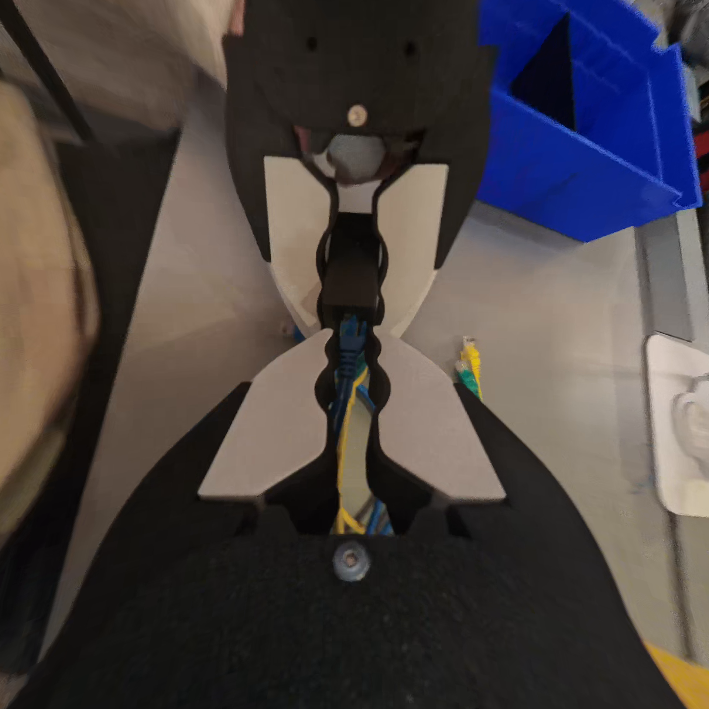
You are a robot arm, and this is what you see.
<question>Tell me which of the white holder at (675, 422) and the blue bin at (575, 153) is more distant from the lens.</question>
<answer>white holder</answer>
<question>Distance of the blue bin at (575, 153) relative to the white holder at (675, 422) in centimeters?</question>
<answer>37.0</answer>
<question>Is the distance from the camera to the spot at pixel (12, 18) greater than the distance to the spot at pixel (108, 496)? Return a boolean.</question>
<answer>True</answer>
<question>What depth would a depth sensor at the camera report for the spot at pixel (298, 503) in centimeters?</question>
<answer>7.0</answer>
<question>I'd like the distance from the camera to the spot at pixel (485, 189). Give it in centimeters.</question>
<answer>31.8</answer>
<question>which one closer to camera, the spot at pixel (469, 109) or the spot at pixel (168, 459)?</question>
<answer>spot at pixel (168, 459)</answer>
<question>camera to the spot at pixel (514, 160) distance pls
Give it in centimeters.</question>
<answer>27.5</answer>
